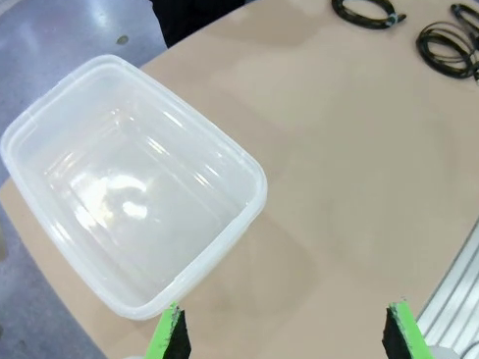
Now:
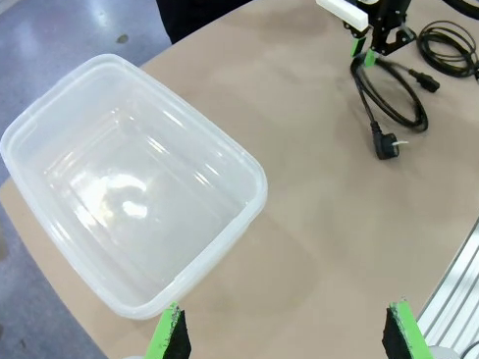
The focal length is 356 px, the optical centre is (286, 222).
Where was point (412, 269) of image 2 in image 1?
[412, 269]
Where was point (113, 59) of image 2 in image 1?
[113, 60]
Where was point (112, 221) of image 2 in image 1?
[112, 221]
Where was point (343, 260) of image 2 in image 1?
[342, 260]
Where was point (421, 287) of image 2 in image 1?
[420, 288]
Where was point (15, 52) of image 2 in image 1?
[15, 53]
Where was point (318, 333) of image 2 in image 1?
[318, 333]
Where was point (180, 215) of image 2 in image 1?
[180, 215]
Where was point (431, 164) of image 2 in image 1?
[430, 165]
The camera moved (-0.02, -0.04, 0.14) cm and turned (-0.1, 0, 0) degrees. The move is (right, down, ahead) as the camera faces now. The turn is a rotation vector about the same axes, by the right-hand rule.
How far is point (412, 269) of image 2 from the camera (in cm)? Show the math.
Match in image 1: (412, 269)
Lens distortion: too large to triangulate
Depth by eye ≈ 46.4 cm
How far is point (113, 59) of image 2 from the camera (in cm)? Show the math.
Match in image 1: (113, 60)
Lens distortion: too large to triangulate
Depth by eye ≈ 41.2 cm
